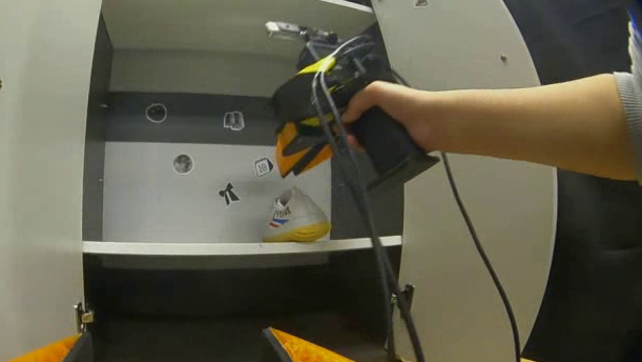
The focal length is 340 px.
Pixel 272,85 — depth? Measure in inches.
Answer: 25.0in
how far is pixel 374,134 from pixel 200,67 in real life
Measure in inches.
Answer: 17.0in
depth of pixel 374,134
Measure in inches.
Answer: 11.2in
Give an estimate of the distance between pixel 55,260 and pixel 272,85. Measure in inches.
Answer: 20.8in
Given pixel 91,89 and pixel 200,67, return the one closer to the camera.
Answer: pixel 91,89
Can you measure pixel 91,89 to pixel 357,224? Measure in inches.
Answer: 19.0in
